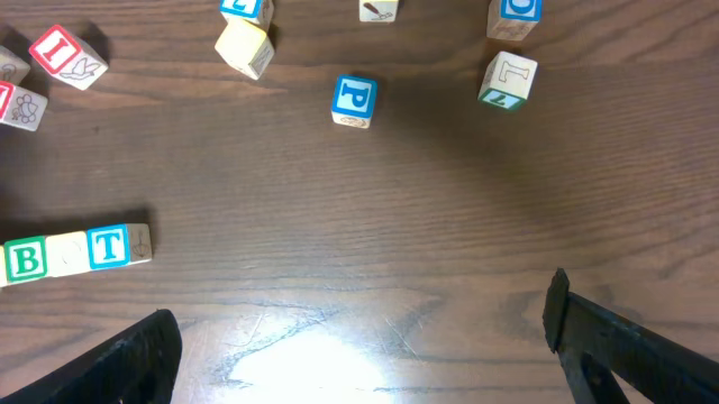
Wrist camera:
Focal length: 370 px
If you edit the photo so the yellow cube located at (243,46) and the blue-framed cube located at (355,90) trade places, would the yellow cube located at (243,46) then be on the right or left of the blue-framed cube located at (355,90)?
Right.
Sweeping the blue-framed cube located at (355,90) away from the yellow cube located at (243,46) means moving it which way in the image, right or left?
Right.
